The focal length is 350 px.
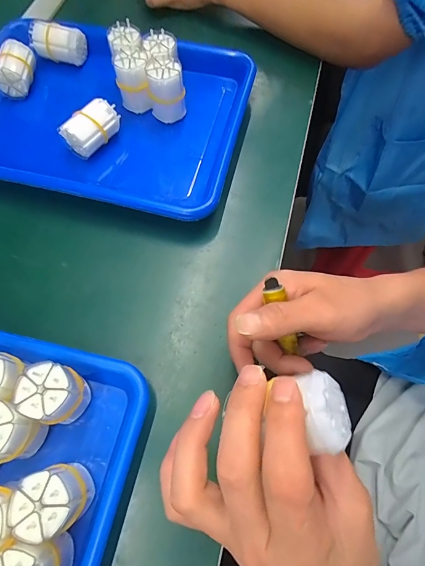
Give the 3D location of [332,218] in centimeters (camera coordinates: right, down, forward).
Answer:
(27.1, -14.7, 79.1)

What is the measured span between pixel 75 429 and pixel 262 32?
55.3cm

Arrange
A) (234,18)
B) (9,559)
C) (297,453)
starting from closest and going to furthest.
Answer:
1. (297,453)
2. (9,559)
3. (234,18)

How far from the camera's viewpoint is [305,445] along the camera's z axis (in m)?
0.15

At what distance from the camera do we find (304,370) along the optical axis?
0.27m

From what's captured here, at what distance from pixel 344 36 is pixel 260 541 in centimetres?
52.3

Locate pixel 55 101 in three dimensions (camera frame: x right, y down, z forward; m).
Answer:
(-0.208, -0.240, 0.462)

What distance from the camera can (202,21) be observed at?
52.0cm

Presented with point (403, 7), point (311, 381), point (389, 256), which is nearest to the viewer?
point (311, 381)

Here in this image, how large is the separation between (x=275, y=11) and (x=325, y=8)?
63 mm

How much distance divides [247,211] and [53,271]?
0.21m

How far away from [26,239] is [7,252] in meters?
0.02

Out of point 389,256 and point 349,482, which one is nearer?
point 349,482

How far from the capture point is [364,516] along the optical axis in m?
0.18

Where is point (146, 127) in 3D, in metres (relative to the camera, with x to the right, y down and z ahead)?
(-0.080, -0.188, 0.423)

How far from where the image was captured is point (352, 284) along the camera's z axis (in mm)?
260

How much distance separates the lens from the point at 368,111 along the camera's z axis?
0.58m

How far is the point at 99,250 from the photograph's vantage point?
1.186 ft

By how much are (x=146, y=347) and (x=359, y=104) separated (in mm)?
525

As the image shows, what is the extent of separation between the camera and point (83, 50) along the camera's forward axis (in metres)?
0.45

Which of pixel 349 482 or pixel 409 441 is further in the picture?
pixel 409 441

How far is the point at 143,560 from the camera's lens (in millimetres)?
259

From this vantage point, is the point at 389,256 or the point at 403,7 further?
the point at 389,256
